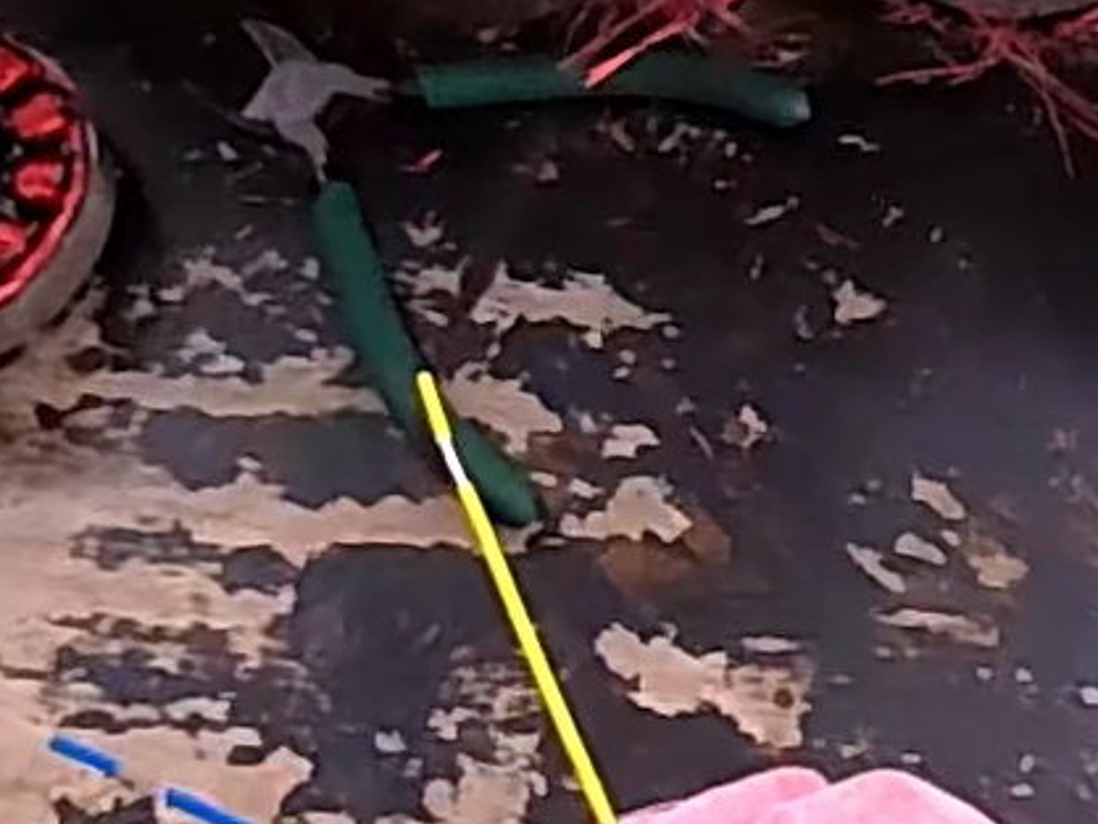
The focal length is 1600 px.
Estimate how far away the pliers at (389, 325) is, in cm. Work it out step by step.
Edges: (274, 67), (755, 67)
Physical size parallel to the image plane ≈ 11.9 cm
Size in pixels = 755 - 274 = 481 px
Distance = focal length × physical size / size in pixels = 1600 × 11.9 / 481 = 39.6 cm
